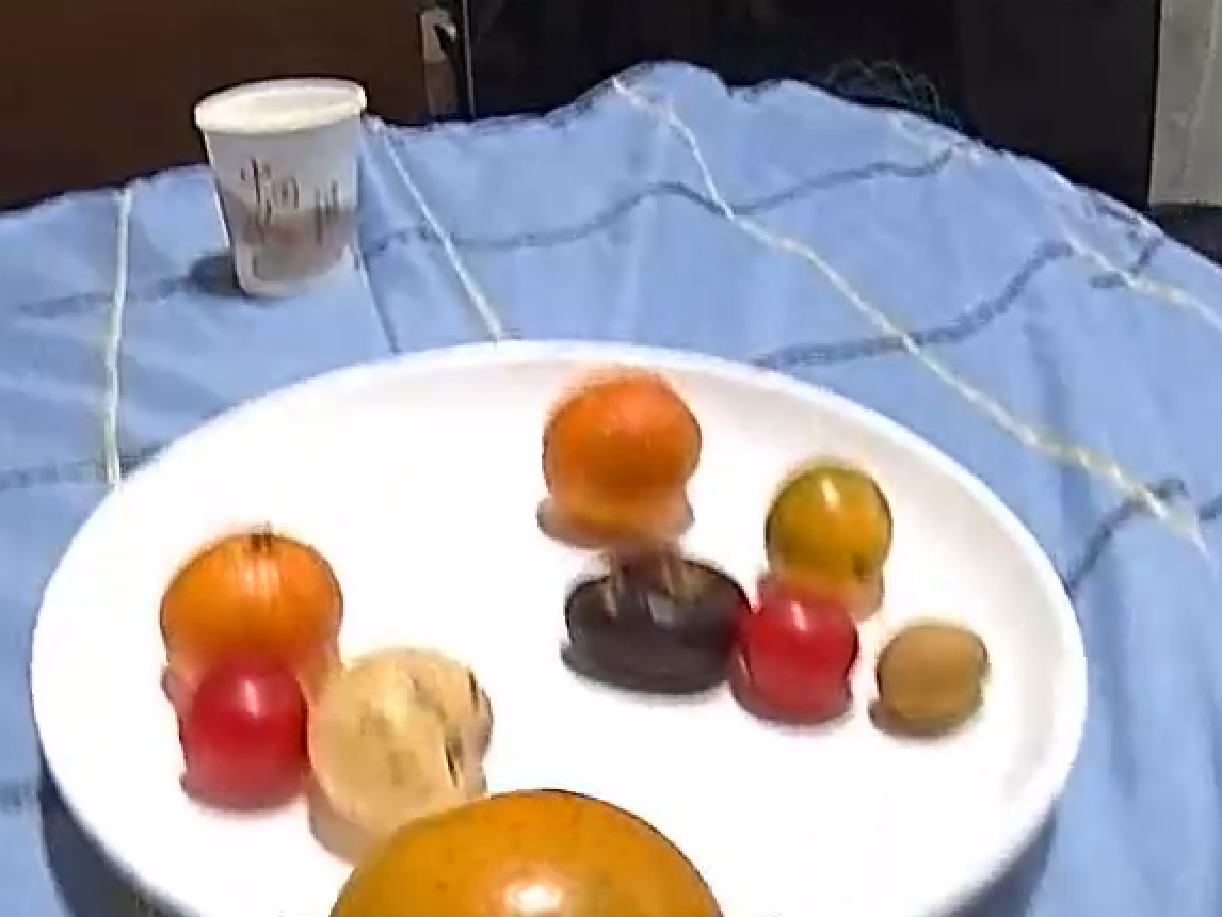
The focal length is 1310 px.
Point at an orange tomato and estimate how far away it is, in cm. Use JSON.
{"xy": [250, 591], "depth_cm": 30.7}
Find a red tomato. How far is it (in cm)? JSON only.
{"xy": [239, 726], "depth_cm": 28.7}
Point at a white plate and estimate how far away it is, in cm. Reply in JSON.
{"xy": [856, 832], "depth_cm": 29.0}
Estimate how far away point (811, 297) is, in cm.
54.4
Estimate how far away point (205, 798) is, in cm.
29.7
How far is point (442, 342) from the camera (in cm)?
51.4
